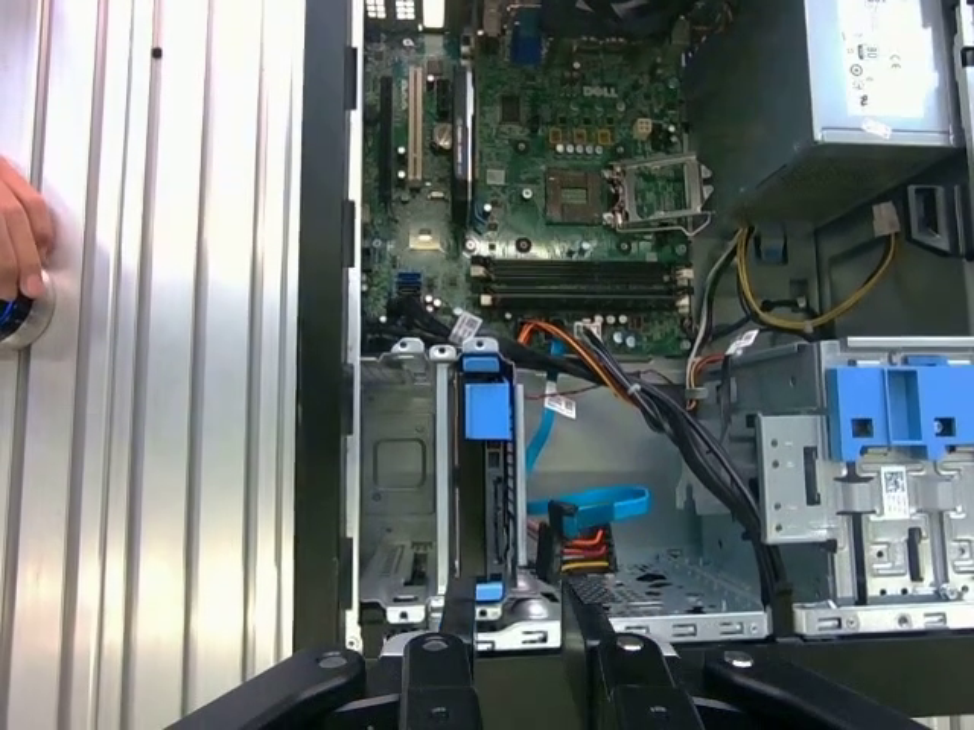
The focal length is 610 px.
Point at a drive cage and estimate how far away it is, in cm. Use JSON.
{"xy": [891, 510], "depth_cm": 29.1}
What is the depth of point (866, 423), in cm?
29.1
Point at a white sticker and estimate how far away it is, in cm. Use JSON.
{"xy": [883, 69], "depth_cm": 31.9}
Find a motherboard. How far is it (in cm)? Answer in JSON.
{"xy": [563, 183], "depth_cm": 44.5}
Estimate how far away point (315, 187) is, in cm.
27.2
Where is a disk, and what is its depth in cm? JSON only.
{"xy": [483, 435], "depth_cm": 28.3}
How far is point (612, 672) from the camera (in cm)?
10.4
